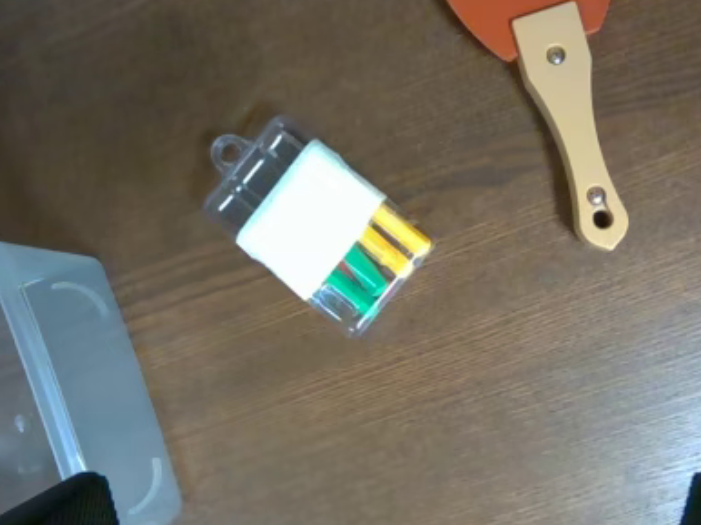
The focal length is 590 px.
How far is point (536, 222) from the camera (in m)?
0.33
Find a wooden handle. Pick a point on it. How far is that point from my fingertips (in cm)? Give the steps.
Where the fingertips would meet: pixel (389, 503), depth ≈ 9.5 cm
Wooden handle: pixel (547, 31), depth ≈ 30.8 cm
Ahead = object depth - fingertip depth = 30.8 - 9.5 = 21.3 cm
Right of the fingertips ≈ 8.3 cm
Down from the fingertips ≈ -16.9 cm
Straight-line distance = √(ahead² + right² + down²) = √(21.3² + 8.3² + (-16.9)²) = 28.4 cm
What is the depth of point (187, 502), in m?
0.35
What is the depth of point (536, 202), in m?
0.33
